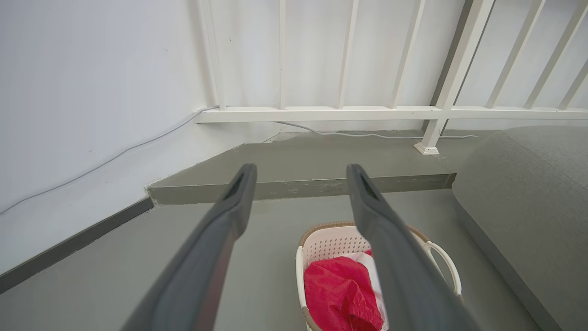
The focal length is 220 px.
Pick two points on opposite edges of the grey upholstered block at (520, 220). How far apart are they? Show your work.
Real size ≈ 39.5 cm
Edge pixels: (520, 128), (520, 298)
Size in pixels = 298 - 128 = 170 px
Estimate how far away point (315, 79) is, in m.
0.94
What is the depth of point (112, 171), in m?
0.58
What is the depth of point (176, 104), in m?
0.65
